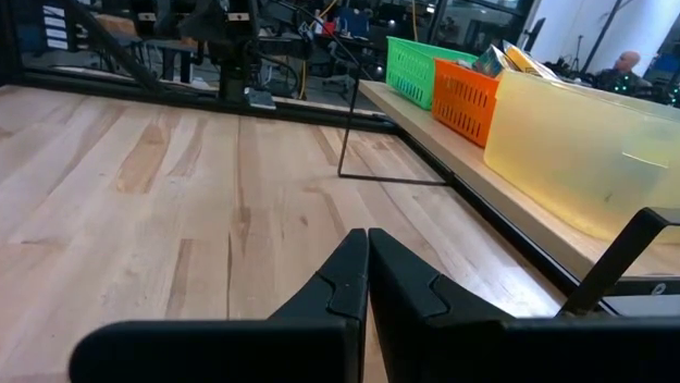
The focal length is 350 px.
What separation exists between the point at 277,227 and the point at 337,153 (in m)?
0.273

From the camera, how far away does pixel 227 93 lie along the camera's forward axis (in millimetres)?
693

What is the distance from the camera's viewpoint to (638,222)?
5.54 inches

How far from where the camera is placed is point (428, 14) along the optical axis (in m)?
3.640

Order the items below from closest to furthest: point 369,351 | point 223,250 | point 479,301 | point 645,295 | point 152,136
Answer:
point 479,301 < point 645,295 < point 369,351 < point 223,250 < point 152,136

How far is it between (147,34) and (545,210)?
57.3cm

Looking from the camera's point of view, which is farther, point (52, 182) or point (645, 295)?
point (52, 182)

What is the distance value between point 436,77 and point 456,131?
0.060m

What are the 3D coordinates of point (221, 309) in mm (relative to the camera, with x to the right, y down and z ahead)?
(-93, 93, 278)

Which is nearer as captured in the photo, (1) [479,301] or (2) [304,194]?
(1) [479,301]

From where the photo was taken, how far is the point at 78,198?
14.18 inches

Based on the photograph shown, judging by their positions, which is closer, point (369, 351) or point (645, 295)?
point (645, 295)

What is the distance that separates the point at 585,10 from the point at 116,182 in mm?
4789

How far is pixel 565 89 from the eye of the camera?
197 mm

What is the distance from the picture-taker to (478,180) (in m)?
0.245

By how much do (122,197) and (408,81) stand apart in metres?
0.346

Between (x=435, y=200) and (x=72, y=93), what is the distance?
2.140 ft

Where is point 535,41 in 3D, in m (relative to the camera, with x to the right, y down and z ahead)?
(2.227, -1.700, 3.974)

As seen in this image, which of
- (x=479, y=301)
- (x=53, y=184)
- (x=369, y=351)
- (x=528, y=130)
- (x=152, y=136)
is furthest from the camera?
(x=152, y=136)

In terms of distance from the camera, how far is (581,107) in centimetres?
18.8

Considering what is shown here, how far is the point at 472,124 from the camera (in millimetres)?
311

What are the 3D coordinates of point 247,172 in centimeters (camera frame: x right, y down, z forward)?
(-12.8, -2.6, 49.3)

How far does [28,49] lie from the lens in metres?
0.628
